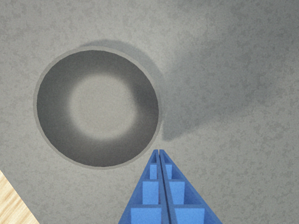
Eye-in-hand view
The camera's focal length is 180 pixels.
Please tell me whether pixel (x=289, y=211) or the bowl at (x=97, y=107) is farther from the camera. Pixel (x=289, y=211).
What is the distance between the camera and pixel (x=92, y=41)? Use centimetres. 15.7 centimetres.
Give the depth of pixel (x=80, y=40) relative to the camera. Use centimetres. 15.7 centimetres.
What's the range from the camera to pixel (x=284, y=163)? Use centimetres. 19.4 centimetres.
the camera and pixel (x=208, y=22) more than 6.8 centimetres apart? Yes.
